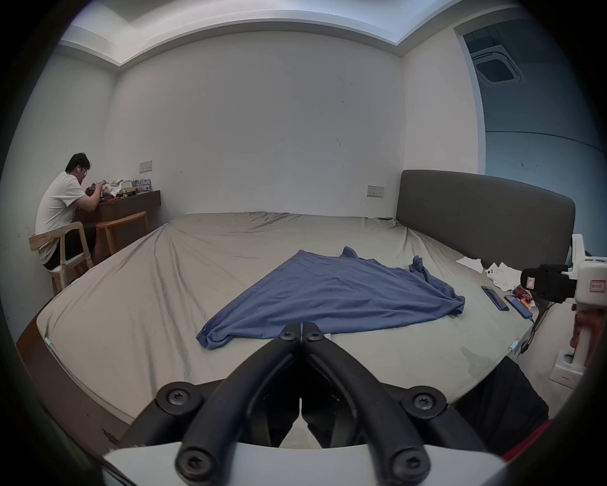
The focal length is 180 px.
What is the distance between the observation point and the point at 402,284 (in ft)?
1.752

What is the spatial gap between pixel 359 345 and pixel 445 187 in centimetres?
120.5

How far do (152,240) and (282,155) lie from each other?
1.115 metres

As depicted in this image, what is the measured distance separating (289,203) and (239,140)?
68.7 centimetres

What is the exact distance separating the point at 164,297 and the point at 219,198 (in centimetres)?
118.7

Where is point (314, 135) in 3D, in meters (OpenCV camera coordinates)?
(0.083, -0.884, 1.305)

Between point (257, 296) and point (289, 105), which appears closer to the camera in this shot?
point (257, 296)

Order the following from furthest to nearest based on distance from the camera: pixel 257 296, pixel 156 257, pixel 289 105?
pixel 289 105
pixel 156 257
pixel 257 296

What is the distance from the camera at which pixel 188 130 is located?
113.8cm

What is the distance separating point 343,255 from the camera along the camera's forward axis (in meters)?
0.740

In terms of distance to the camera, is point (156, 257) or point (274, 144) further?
point (274, 144)

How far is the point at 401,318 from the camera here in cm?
39.1

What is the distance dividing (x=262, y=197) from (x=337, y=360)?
4.871 feet

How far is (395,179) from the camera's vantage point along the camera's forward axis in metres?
1.504

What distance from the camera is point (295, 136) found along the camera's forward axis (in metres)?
1.292

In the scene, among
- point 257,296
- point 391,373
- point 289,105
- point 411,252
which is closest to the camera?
point 391,373

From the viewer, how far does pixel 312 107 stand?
1215 millimetres

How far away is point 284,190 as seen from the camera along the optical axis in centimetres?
144.0

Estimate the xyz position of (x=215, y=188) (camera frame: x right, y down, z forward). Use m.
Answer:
(-0.744, -0.471, 1.358)

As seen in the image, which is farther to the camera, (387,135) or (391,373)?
(387,135)

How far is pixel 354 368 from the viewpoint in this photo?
60mm

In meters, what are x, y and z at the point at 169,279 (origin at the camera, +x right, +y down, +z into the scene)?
(-0.437, 0.115, 0.472)

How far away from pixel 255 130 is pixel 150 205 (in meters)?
1.121
